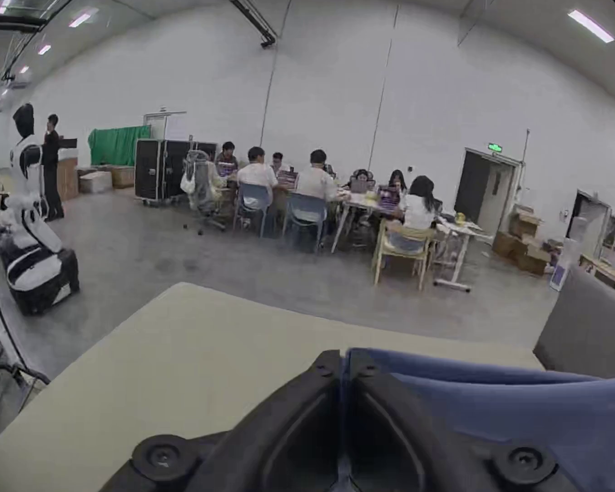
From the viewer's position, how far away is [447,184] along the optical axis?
5.09 meters

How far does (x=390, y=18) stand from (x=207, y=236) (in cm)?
602.5

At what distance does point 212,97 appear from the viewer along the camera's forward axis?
561.6 cm

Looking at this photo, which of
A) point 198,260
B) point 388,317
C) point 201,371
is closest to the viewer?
point 201,371

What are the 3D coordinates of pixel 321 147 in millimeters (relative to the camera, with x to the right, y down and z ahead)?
(278, -2176, 5467)

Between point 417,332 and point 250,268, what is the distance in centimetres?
179.0

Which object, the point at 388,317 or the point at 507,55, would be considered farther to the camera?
the point at 507,55

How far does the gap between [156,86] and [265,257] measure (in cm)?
676.0

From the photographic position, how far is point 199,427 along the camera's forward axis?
59.0 centimetres

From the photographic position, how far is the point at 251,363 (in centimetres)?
87.7

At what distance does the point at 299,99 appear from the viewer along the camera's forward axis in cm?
524.0

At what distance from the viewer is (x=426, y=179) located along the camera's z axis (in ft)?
8.04

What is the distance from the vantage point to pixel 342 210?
138.88 inches

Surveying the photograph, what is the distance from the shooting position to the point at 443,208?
17.263 feet

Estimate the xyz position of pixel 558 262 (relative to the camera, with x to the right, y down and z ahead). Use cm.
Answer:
(440.8, 31.6, 307.4)

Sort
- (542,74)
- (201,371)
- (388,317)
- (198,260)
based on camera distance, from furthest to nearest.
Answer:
1. (542,74)
2. (198,260)
3. (388,317)
4. (201,371)

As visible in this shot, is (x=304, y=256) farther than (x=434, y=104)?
No

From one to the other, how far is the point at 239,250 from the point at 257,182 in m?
0.88

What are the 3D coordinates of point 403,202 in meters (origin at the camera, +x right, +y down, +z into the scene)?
(1.006, -0.459, 2.567)

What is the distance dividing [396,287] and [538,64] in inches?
270.61

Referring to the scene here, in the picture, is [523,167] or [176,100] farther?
[176,100]

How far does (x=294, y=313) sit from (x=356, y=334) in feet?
1.03

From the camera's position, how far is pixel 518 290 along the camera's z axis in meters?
2.95
